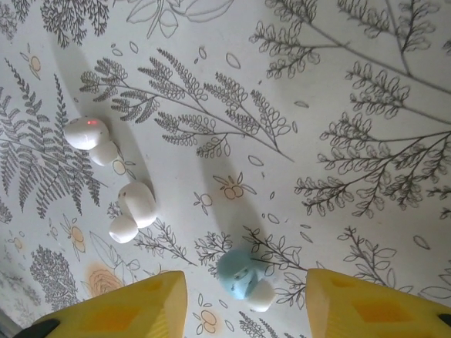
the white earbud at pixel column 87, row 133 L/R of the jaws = left
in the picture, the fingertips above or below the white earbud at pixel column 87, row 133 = below
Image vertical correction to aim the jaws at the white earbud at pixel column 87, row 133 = up
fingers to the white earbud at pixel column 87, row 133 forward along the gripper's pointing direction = 61 mm
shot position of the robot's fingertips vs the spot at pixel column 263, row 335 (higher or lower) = higher
